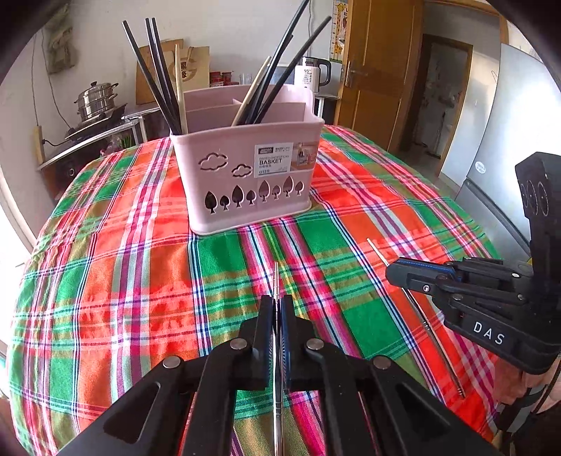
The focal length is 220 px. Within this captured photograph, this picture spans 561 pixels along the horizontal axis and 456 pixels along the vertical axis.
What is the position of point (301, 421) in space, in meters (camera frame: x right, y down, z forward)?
(0.016, 0.118, 0.109)

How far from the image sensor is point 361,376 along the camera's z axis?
0.07m

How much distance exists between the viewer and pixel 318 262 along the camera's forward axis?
204 millimetres

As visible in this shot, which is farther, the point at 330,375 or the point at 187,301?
the point at 187,301

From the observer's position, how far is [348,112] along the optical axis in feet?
3.80

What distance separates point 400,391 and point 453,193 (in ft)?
9.42

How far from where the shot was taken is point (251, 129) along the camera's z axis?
163mm

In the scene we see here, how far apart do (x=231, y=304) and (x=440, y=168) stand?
3.13 metres

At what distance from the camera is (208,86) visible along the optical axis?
0.94m

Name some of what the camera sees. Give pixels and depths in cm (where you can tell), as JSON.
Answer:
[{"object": "grey fridge", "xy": [508, 158]}, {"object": "thin metal chopstick", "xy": [276, 277]}, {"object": "steel steamer pot", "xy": [96, 102]}, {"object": "wooden door", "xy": [375, 77], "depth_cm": 100.5}, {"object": "plaid tablecloth", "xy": [105, 246], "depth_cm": 19.5}, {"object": "pink utensil basket", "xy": [245, 182], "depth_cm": 20.3}]

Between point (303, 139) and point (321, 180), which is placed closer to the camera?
point (303, 139)

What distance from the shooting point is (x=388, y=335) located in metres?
0.15

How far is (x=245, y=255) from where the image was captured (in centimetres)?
20.5

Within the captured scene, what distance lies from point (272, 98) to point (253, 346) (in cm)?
17.7

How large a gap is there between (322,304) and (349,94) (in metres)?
1.39

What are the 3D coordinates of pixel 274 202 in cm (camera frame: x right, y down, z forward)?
(-0.4, -4.7, 23.7)

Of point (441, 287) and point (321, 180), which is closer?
point (441, 287)

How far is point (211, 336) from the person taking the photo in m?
0.15
